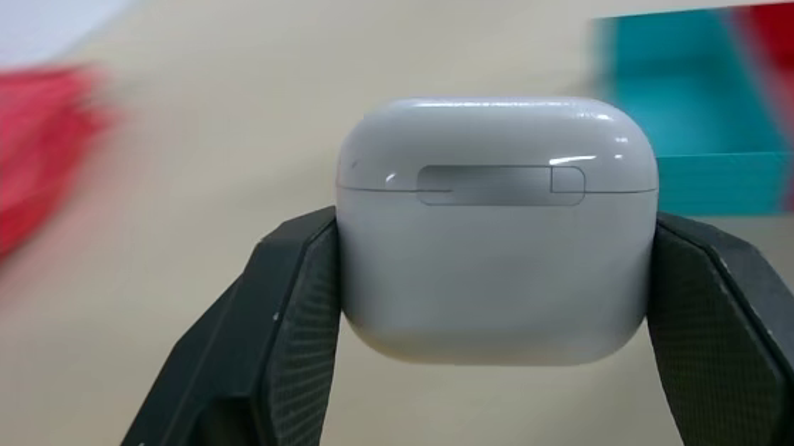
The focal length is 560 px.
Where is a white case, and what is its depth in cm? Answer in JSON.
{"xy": [497, 229], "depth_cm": 8.7}
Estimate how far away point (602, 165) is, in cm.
8.5
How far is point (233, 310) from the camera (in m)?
0.066
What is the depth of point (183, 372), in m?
0.061
